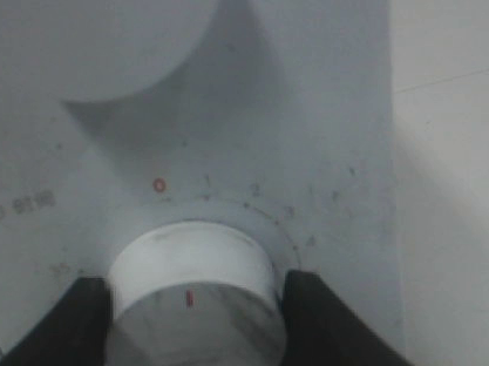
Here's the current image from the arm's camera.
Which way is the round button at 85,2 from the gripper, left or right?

left

